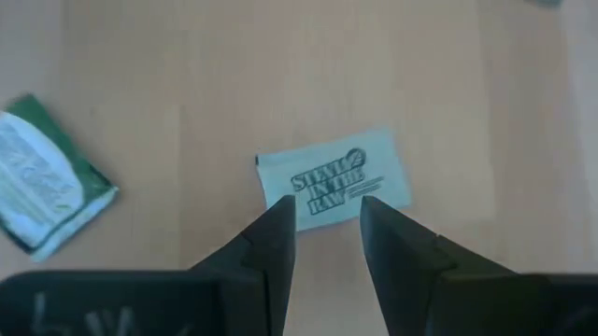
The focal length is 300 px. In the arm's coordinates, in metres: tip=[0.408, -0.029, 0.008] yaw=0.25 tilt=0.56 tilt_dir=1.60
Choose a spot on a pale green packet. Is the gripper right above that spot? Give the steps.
Pale green packet: at (334, 180)
Where the gripper would land: (321, 219)
Error right in the picture ≈ 0.005 m
Error up in the picture ≈ 0.016 m
Picture right, in the arm's axes = (cos(yaw), sin(yaw)) = (cos(0.25), sin(0.25)) = (0.969, 0.247)
Picture up, in the arm's axes = (-sin(yaw), cos(yaw)) = (-0.247, 0.969)
Move = error right · picture right + error up · picture up = 0.005 · (0.969, 0.247) + 0.016 · (-0.247, 0.969) = (0.001, 0.017) m
Target = tip + move = (0.408, -0.029) + (0.001, 0.017) = (0.409, -0.012) m
Distance to move = √(0.001² + 0.017²) = 0.017 m
Lined up (within 0.02 m)? 0.017 < 0.02, so yes
